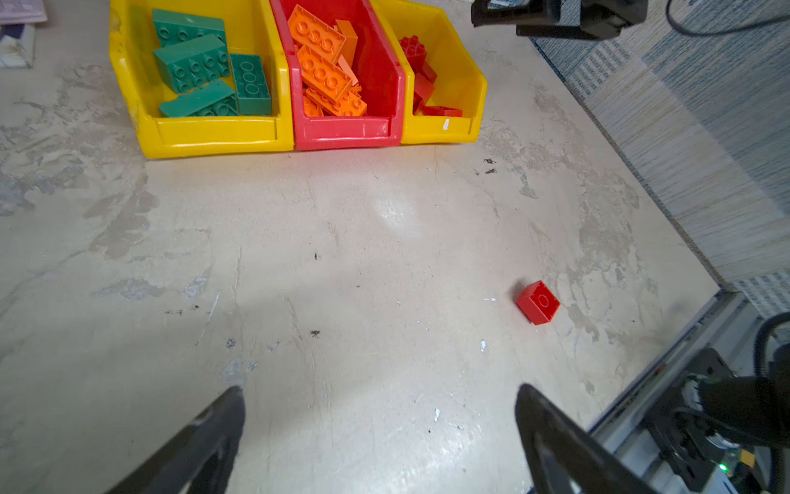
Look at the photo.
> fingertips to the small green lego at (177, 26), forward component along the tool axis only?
Estimated 11.1in.
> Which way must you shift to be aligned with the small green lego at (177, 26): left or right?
The answer is left.
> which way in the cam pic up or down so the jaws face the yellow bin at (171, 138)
Shift up.
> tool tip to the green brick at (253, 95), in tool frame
The fingertips need to go 4.9in to the left, 3.3in up and 10.1in forward.
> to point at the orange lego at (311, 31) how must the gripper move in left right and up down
Move 2.8in to the left and 5.6in up.
